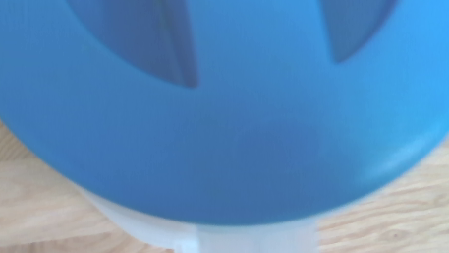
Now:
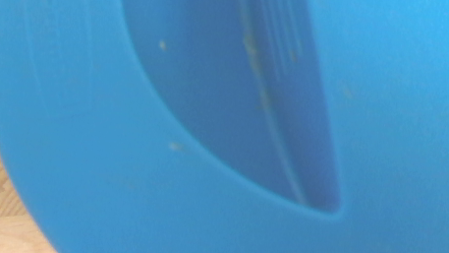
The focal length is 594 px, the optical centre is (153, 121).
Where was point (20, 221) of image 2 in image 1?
[10, 166]
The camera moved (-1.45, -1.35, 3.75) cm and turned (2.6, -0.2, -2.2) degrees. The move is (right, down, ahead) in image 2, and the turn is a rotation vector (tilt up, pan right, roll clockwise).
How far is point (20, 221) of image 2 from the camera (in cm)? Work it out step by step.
In image 1: (10, 166)
Lens distortion: small
Corrected for the turn = (10, 166) rotated by (-2.6, 0.2, 2.2) degrees = (9, 188)
Disparity in y = 188 − 221 = -33 px
Pixels from centre = 188 − 121 = 67 px
Depth = (focal length × move down − pixels from centre × move ahead) / disparity = (594 × (-1.35) − 67 × 3.75) / (-33) = (-801.9 − 251.25) / (-33) = -1053.15 / (-33) = 31.9 cm
